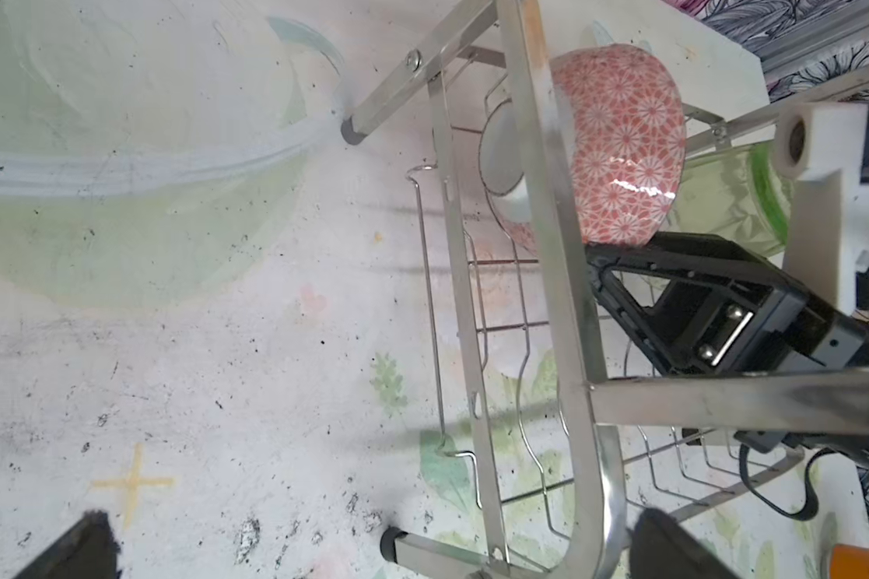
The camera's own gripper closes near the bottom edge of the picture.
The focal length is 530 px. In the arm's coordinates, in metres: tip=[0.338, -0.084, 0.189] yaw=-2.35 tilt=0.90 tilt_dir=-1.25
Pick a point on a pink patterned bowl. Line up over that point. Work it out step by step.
Pink patterned bowl: at (615, 85)
Spot straight below the gripper: (174, 475)
Error right in the image ≈ 0.149 m
Error up in the image ≈ 0.158 m
Image right, in the arm's axes = (cos(yaw), sin(yaw)) = (cos(-2.35), sin(-2.35)) = (-0.703, -0.711)
Image up, in the arm's axes = (-sin(yaw), cos(yaw)) = (0.711, -0.703)
Move = error right * image right + error up * image up = 0.149 * (-0.703, -0.711) + 0.158 * (0.711, -0.703) = (0.008, -0.217) m
Target = tip + move = (0.338, -0.084) + (0.008, -0.217) = (0.346, -0.301) m
Distance to move = sqrt(0.008^2 + (-0.217)^2) = 0.217 m
Lined up before the move (within 0.02 m)? 0.217 >= 0.02, so no
